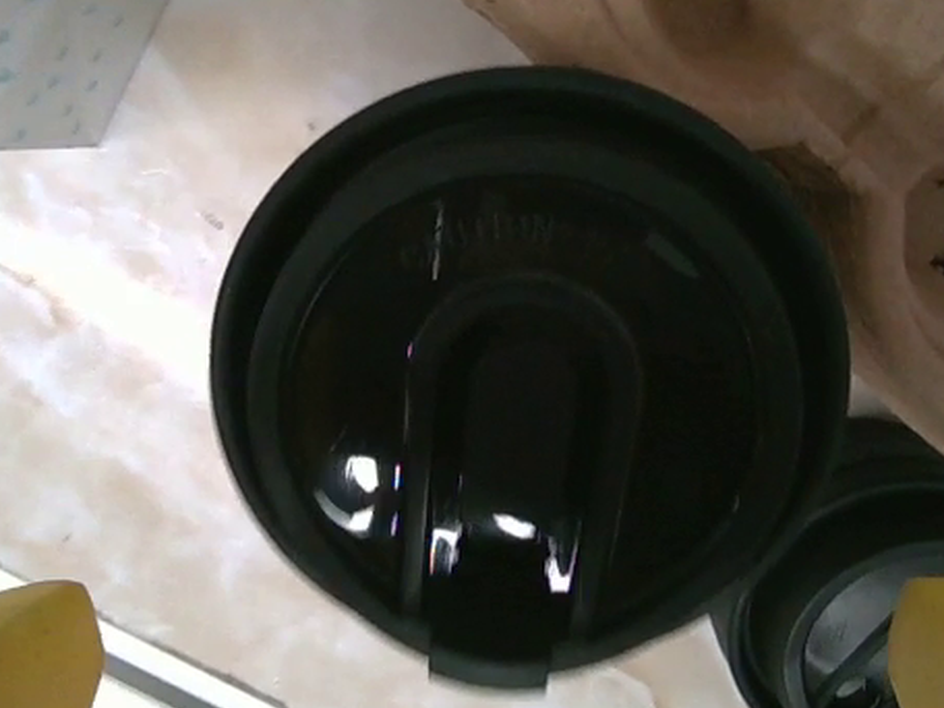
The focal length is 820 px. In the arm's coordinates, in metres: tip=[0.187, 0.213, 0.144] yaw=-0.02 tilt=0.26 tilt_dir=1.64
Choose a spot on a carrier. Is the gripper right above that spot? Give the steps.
Carrier: at (822, 56)
Where the gripper would land: (498, 565)
Gap right in the picture ≈ 0.053 m
Gap up in the picture ≈ 0.068 m
Picture right, in the arm's axes = (cos(yaw), sin(yaw)) = (cos(-0.02), sin(-0.02)) = (1.000, -0.020)
Picture up, in the arm's axes = (-sin(yaw), cos(yaw)) = (0.020, 1.000)
Move = gap right × picture right + gap up × picture up = 0.053 × (1.000, -0.020) + 0.068 × (0.020, 1.000) = (0.054, 0.067) m
New position = tip + move = (0.187, 0.213) + (0.054, 0.067) = (0.241, 0.280) m
Length of the move = √(0.054² + 0.067²) = 0.086 m
Lined up (within 0.02 m)? 0.086 ≥ 0.02, so no
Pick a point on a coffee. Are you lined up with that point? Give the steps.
Coffee: at (520, 408)
Where the gripper would land: (498, 565)
Gap right in the picture ≈ 0.004 m
Gap up in the picture ≈ 0.022 m
Picture right, in the arm's axes = (cos(yaw), sin(yaw)) = (cos(-0.02), sin(-0.02)) = (1.000, -0.020)
Picture up, in the arm's axes = (-sin(yaw), cos(yaw)) = (0.020, 1.000)
Move = gap right × picture right + gap up × picture up = 0.004 × (1.000, -0.020) + 0.022 × (0.020, 1.000) = (0.004, 0.022) m
New position = tip + move = (0.187, 0.213) + (0.004, 0.022) = (0.191, 0.235) m
Length of the move = √(0.004² + 0.022²) = 0.022 m
Lined up (within 0.02 m)? 0.022 ≥ 0.02, so no
